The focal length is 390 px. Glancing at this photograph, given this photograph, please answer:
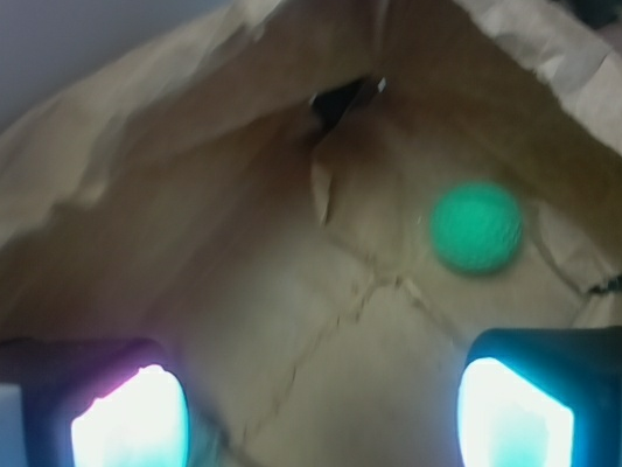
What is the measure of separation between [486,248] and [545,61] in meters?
0.091

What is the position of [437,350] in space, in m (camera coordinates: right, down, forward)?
(0.061, 0.057, 0.187)

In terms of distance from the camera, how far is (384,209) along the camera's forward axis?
20.7 cm

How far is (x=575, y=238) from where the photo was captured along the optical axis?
0.176m

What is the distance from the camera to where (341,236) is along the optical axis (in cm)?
20.8

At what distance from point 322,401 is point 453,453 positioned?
0.063m

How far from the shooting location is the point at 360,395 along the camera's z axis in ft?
0.599

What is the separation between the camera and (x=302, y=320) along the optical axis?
0.198m

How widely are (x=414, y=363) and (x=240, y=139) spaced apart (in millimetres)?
141

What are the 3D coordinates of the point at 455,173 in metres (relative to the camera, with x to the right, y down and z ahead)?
(0.076, -0.031, 0.201)

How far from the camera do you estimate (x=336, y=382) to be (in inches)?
7.32

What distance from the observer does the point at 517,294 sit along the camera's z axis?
7.40 inches

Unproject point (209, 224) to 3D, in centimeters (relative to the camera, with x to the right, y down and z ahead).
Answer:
(-5.4, -0.5, 20.3)

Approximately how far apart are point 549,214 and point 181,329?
7.63 inches

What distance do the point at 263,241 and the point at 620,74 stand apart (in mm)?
167

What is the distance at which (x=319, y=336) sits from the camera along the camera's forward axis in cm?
19.5

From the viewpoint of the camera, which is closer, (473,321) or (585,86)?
(585,86)

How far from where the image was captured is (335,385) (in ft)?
0.607

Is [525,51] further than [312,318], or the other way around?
[312,318]

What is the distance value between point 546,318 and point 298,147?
15.5 centimetres

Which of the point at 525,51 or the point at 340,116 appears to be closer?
the point at 525,51
